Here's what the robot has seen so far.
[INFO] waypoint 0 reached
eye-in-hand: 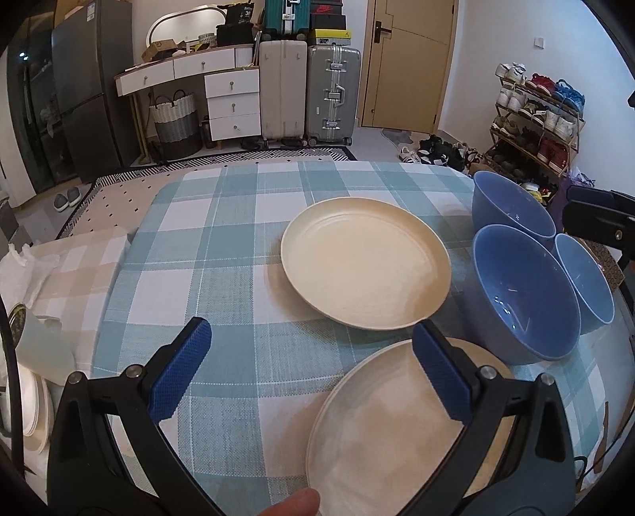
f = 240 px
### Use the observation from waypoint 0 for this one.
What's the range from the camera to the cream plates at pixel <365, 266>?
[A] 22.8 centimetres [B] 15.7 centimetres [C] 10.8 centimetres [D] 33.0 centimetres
[D] 33.0 centimetres

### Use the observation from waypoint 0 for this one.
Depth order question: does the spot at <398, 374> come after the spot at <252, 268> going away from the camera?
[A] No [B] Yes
[A] No

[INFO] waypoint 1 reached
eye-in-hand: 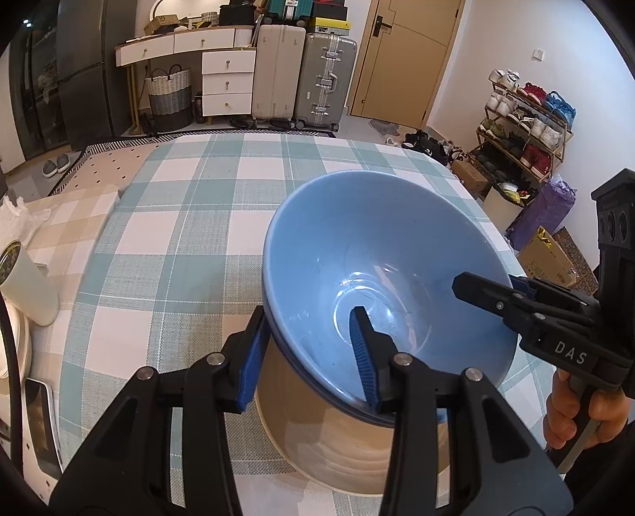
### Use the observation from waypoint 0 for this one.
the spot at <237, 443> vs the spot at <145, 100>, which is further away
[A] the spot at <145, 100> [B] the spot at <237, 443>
[A] the spot at <145, 100>

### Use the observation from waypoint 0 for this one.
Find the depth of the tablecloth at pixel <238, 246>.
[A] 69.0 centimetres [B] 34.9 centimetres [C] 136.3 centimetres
[B] 34.9 centimetres

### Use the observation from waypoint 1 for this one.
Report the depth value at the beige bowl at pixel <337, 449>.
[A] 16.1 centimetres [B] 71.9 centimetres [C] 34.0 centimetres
[A] 16.1 centimetres

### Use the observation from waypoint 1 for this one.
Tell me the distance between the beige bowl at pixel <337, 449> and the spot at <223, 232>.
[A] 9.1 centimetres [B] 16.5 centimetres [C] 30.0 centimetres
[C] 30.0 centimetres

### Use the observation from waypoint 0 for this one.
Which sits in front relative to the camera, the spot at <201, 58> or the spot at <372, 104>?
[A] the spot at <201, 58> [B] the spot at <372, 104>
[A] the spot at <201, 58>

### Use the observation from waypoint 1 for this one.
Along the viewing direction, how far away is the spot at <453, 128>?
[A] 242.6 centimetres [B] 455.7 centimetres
[A] 242.6 centimetres

